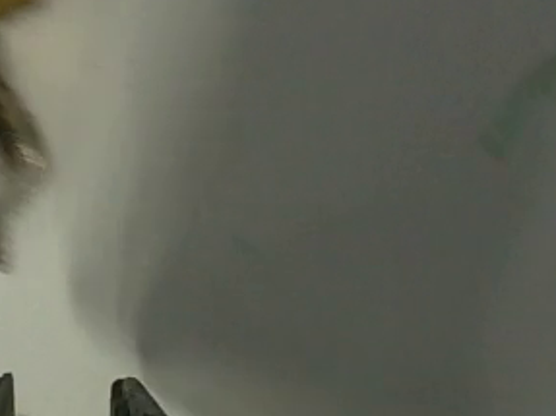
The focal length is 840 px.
Is the spot at pixel (53,59) less than 23 cm away from where the picture was taken? yes
Is the spot at pixel (8,347) less than 10 cm away from where the picture was taken? no
Is the spot at pixel (529,28) less than 16 cm away from where the picture was taken? yes
Is the spot at pixel (334,266) less than 21 cm away from where the picture was taken? yes
Is the spot at pixel (388,113) less than 7 cm away from where the picture was taken? no
Is the spot at pixel (444,105) less than 4 cm away from where the picture was taken? no
